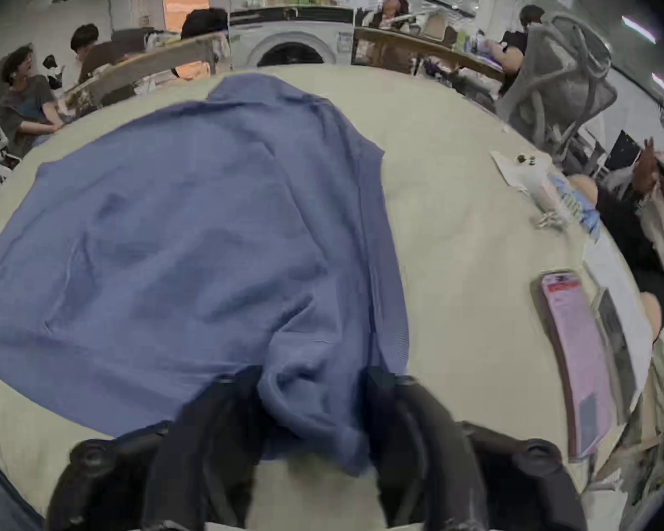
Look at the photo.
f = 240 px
Input: is pixel (362,91) behind pixel (433,214) depth-wise
Write 1 for yes and 0 for no.
Output: 1
Input: Given pixel (239,296) and pixel (482,150), return the one farther from the camera.
Output: Pixel (482,150) is the more distant one.
Input: I need to know which of pixel (115,246) and pixel (475,172) is farther from the camera.
Output: Pixel (475,172) is farther.
